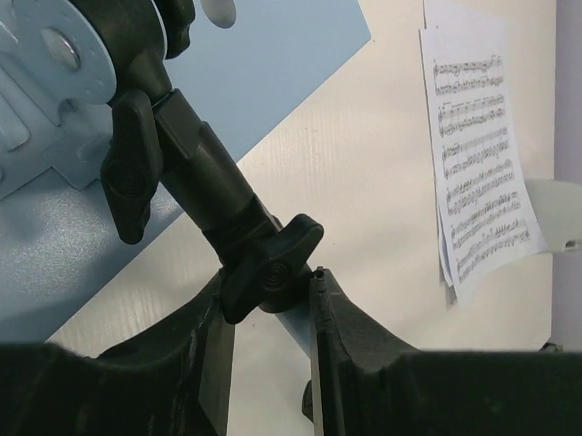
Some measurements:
**Question:** Along the viewing direction, how far away is point (545, 330), in cm? Number only.
**Answer:** 70.4

**Question:** How far off is point (427, 128) from point (205, 184), in cm? Number only.
**Answer:** 33.2

**Question:** What's the distance from my viewpoint to point (427, 128), in cm? Number only.
**Answer:** 39.0

**Question:** Report the depth value at point (549, 78). (in cm) Number only.
**Answer:** 64.6

**Question:** depth from camera for point (373, 47)
(in cm) Number only.
**Answer:** 32.7

**Question:** Can you tell me whether point (205, 184) or point (213, 80) is closer to the camera?
**Answer:** point (205, 184)

